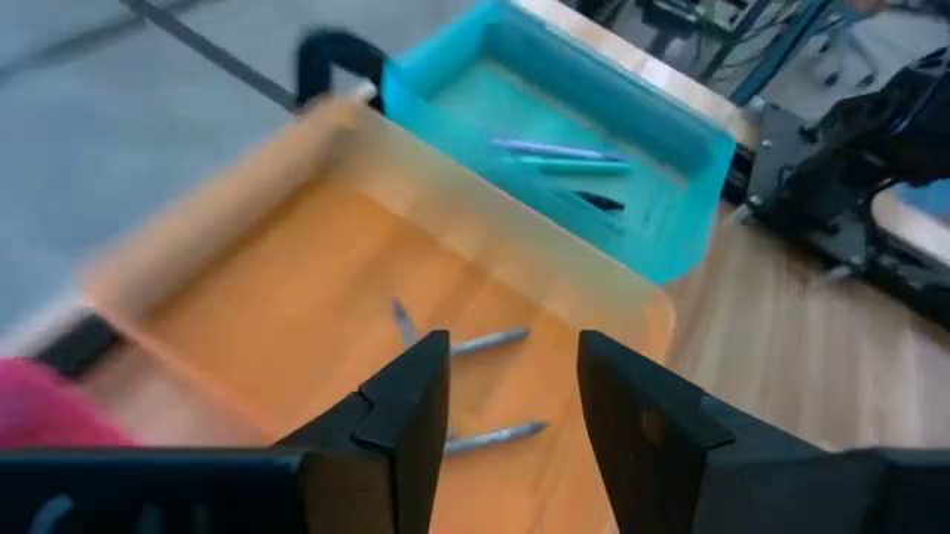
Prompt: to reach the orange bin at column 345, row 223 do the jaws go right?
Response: No.

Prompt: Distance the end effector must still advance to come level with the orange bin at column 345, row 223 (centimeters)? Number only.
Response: 22.1

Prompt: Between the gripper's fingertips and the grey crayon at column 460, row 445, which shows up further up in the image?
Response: The gripper's fingertips.

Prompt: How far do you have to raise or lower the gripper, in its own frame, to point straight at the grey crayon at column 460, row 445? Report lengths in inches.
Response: 5.0 down

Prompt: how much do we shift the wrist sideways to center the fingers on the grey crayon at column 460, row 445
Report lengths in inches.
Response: 0.8 left

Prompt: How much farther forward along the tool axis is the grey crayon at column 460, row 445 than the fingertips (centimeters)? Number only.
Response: 12.1

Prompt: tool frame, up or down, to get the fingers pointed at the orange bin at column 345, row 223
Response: down

